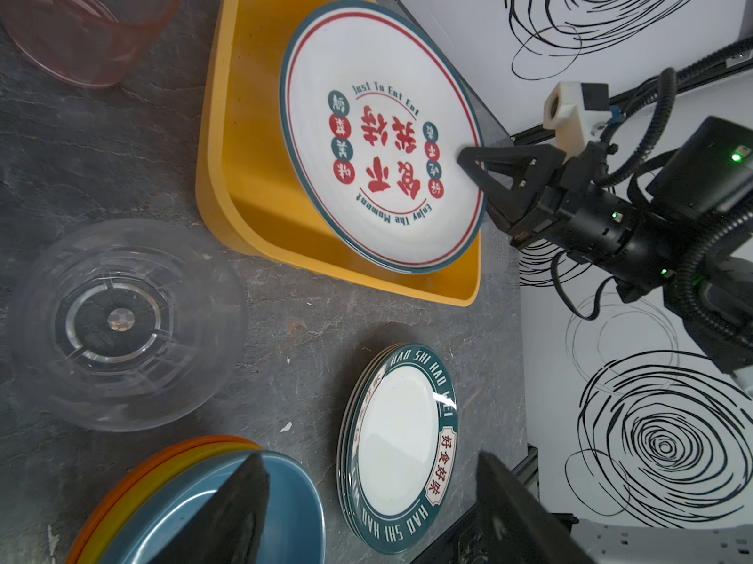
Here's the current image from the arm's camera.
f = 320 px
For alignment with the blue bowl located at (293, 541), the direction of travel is left.
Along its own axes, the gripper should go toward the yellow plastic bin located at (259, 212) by 93mm left and 20mm up.
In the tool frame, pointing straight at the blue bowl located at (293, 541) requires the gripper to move down.
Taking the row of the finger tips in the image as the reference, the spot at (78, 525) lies below it.
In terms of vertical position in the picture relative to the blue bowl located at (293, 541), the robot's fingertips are further up.
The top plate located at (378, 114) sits 244mm from the gripper's fingertips.
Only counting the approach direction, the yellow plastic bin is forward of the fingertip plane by 207mm.
